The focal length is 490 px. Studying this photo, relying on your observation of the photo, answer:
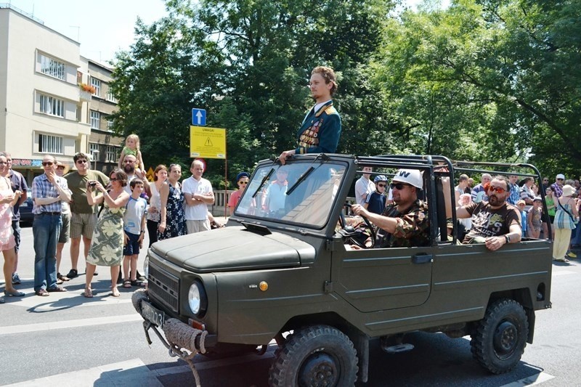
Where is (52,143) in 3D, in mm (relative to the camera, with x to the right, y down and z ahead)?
(-21245, -4476, 44000)

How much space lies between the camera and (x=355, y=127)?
99.8 feet

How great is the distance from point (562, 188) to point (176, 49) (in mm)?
24750

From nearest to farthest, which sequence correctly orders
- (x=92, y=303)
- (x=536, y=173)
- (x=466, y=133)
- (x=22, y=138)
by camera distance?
1. (x=536, y=173)
2. (x=92, y=303)
3. (x=466, y=133)
4. (x=22, y=138)

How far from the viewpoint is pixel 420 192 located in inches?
183

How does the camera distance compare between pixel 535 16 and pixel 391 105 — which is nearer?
pixel 535 16

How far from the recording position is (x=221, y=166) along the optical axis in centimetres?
2745

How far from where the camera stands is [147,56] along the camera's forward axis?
32.1 metres

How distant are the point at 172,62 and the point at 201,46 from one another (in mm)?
2104

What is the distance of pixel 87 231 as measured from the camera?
830cm

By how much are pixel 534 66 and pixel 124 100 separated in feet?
83.1

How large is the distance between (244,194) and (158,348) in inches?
73.9

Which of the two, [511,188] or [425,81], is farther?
[425,81]

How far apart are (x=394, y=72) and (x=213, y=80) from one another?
38.3 feet

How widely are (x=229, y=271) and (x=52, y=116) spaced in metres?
45.0

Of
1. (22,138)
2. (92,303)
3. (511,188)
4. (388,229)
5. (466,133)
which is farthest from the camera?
(22,138)

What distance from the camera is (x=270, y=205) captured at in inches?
176

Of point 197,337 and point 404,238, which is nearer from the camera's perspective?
point 197,337

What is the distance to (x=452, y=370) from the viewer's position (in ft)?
16.2

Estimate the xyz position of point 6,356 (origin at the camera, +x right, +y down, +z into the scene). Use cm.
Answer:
(-276, 159, 479)

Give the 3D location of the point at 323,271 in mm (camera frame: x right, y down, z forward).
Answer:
(246, 583, 3660)

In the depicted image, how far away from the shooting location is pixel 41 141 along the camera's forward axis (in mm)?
42156

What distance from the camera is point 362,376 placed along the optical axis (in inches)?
155
